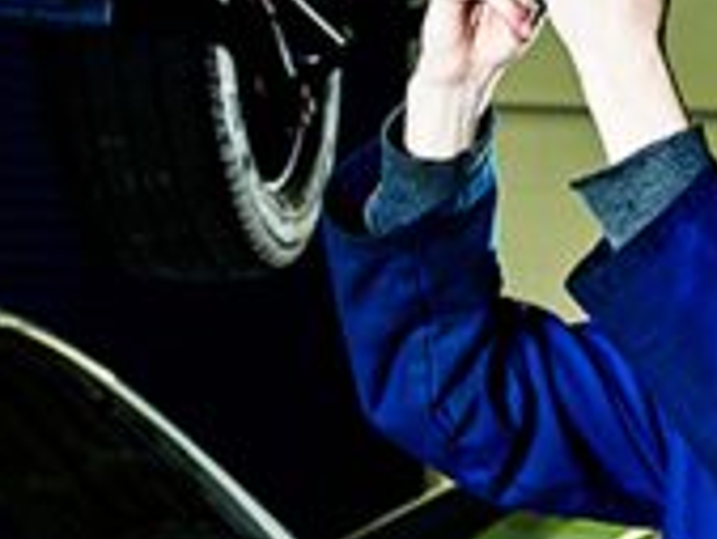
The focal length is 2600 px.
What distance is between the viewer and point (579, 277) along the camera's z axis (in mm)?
1598

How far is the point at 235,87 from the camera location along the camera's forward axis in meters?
3.32

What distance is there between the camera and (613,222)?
1.59 meters

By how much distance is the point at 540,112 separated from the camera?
8.14m

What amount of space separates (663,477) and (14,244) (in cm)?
630

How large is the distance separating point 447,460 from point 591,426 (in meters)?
0.12

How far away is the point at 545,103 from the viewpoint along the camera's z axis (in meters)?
8.15

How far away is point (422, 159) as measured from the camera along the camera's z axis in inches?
71.4

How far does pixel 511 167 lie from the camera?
26.6 ft

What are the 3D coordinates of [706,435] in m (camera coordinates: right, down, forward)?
(0.21, 0.10, 1.58)

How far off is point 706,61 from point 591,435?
6.46m

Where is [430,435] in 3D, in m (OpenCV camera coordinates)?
(0.05, 0.12, 1.92)

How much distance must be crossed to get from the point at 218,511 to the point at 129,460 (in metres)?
0.19

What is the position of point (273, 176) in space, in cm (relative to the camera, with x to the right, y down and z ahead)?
(-11, -13, 355)

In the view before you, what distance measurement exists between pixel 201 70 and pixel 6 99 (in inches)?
200

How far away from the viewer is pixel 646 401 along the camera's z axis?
2002mm

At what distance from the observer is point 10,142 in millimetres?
8215
